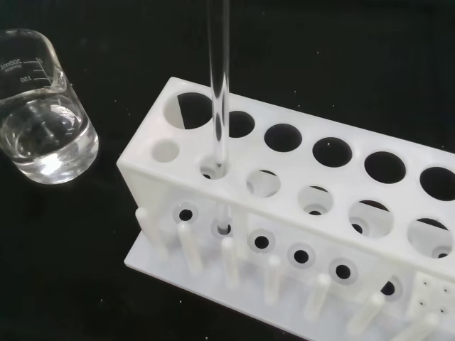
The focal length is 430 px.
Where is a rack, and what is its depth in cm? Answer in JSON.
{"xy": [341, 174], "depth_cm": 23.0}
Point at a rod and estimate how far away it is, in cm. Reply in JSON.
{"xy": [218, 86], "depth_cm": 18.4}
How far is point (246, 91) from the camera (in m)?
0.380
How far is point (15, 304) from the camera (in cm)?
29.1
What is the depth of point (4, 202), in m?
0.332
